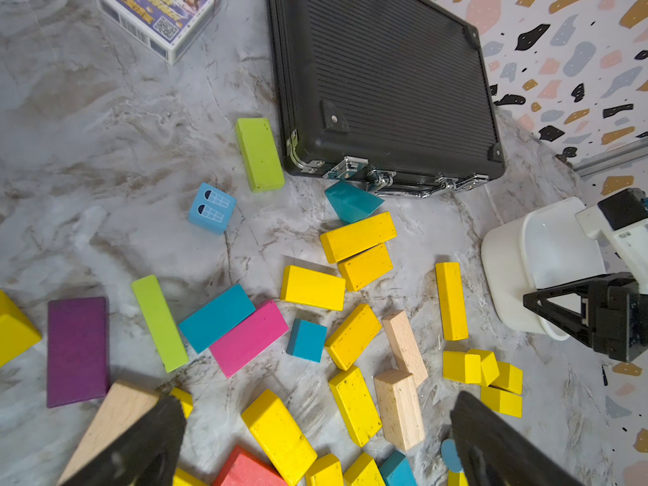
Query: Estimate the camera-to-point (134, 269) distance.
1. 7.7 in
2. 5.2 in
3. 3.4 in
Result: 1
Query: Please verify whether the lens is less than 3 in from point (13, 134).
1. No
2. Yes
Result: 1
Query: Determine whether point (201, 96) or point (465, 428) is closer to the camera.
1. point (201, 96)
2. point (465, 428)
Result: 2
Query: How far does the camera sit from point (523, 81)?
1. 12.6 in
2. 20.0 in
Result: 2
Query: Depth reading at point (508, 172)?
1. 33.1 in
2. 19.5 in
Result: 2
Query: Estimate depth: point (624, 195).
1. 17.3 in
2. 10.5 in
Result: 2
